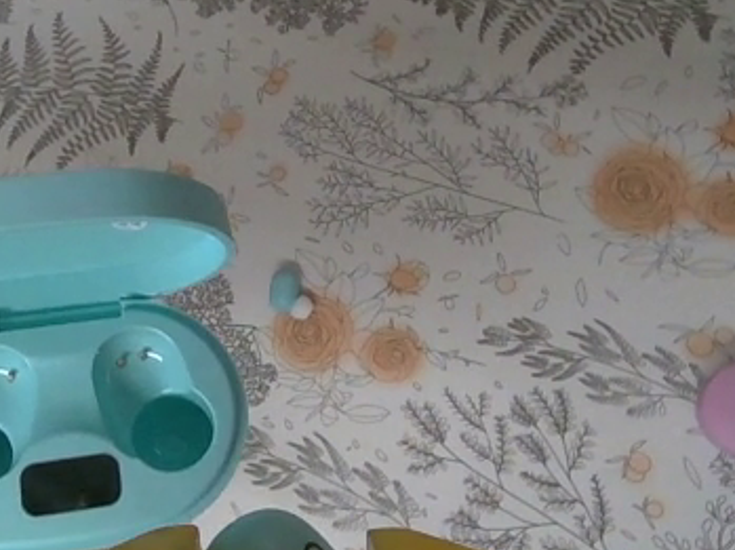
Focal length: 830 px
[request] distance from camera to the well at pixel (161, 426) (m)?
[reply] About 0.138 m.
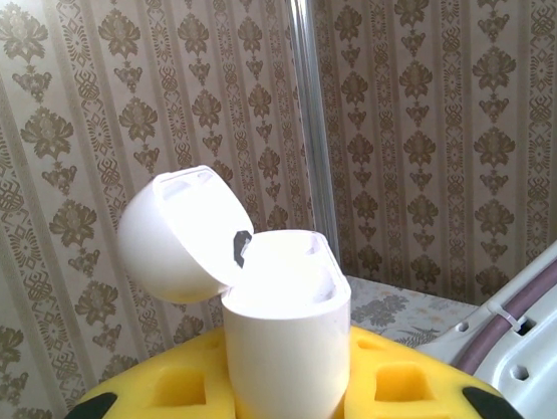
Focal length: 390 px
[request] distance from camera to point (73, 198) (m)?
[reply] About 0.593 m.
